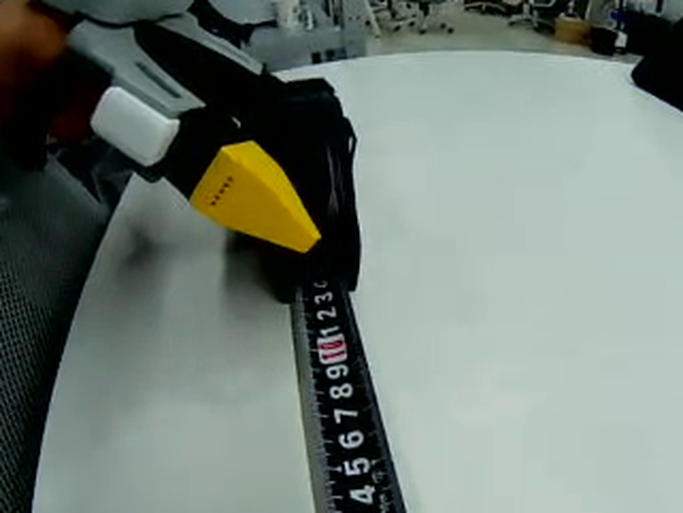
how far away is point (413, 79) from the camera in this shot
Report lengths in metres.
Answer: 0.45 m
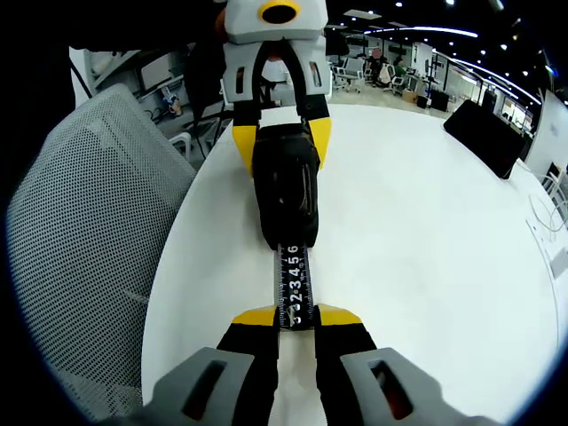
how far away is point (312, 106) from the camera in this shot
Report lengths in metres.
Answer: 0.14 m
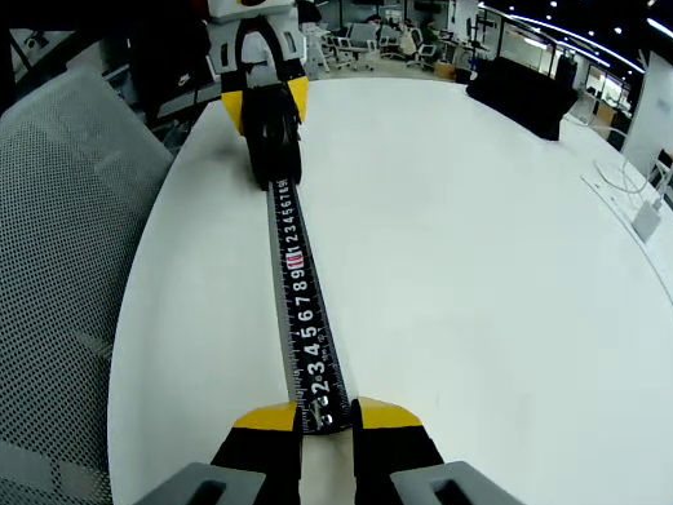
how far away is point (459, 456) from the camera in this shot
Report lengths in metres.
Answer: 0.10 m
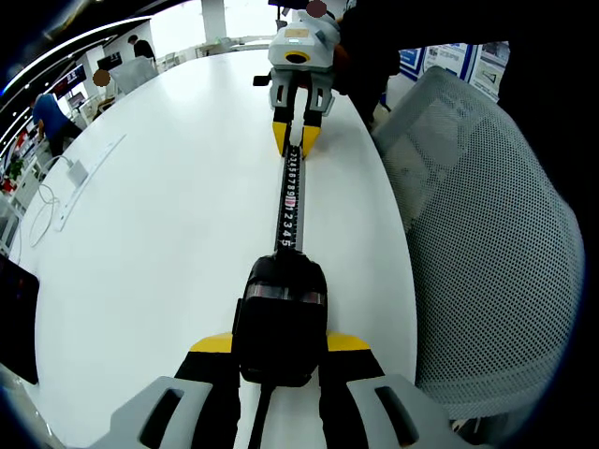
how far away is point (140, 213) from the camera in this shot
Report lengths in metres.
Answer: 0.21 m
